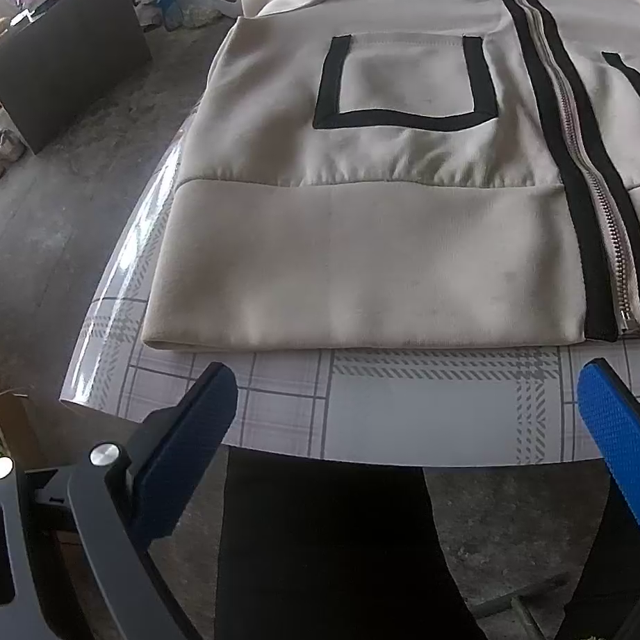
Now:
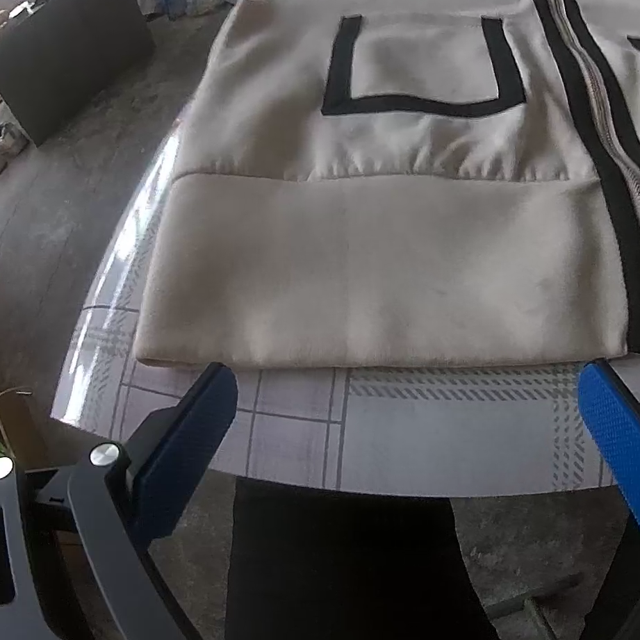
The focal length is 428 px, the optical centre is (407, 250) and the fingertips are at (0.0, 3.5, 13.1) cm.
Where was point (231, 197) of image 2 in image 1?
[230, 200]
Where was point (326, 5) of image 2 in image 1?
[319, 24]
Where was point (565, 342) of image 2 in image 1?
[527, 328]
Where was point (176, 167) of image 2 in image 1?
[179, 174]
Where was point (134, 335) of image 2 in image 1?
[142, 322]
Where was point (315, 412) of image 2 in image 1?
[302, 389]
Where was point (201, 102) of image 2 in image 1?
[202, 115]
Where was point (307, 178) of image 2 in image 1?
[298, 184]
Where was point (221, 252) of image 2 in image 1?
[221, 249]
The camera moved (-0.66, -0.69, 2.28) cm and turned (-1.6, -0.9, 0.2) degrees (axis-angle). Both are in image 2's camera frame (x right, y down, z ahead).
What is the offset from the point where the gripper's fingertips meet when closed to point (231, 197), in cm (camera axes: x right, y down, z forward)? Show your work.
Same point in image 1: (230, 200)
Lens distortion: small
With the camera's turn undone = (230, 200) rotated by (1.6, 0.9, -0.2) degrees = (237, 189)
Parallax in y = 189 - 197 = -8 px, too small to triangulate
Depth by eye: about 18.0 cm
Right of the camera: about -7.9 cm
Down from the camera: about -2.4 cm
Offset = (right, down, depth) - fingertips = (-7.9, -2.4, 18.0) - (0.0, 3.5, 13.1) = (-7.9, -5.9, 4.9) cm
Between the fingers? no
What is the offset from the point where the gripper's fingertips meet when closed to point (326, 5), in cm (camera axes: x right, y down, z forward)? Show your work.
Same point in image 1: (319, 24)
Lens distortion: too large to triangulate
Depth by eye: about 27.7 cm
Right of the camera: about -6.0 cm
Down from the camera: about -18.2 cm
Offset = (right, down, depth) - fingertips = (-6.0, -18.2, 27.7) - (0.0, 3.5, 13.1) = (-6.0, -21.7, 14.6) cm
Between the fingers? no
